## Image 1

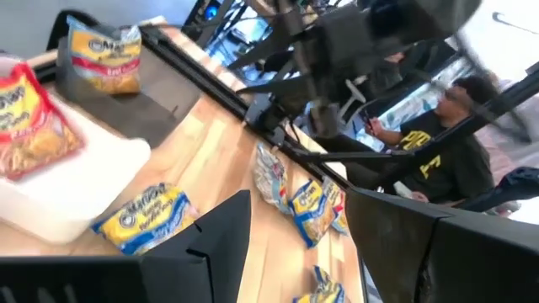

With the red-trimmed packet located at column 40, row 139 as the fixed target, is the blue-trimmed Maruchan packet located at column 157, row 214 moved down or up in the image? up
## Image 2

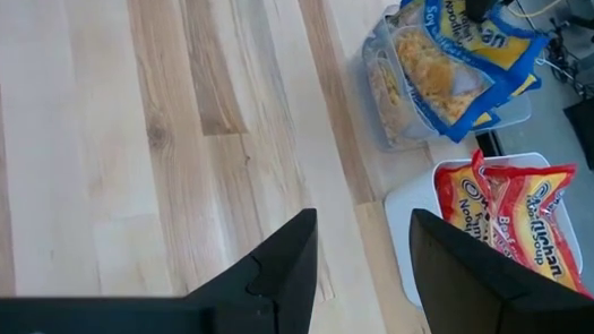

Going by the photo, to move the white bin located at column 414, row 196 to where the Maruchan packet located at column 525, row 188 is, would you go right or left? right
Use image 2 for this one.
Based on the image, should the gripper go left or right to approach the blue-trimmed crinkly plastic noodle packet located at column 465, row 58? right
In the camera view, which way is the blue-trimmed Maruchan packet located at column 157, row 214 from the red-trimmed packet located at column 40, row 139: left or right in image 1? right
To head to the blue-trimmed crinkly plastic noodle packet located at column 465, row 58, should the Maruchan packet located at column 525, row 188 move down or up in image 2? up
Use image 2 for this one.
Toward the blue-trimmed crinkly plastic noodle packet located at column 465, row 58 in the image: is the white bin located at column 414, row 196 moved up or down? up
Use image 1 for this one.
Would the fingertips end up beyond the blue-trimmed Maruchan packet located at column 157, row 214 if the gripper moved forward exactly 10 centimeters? no
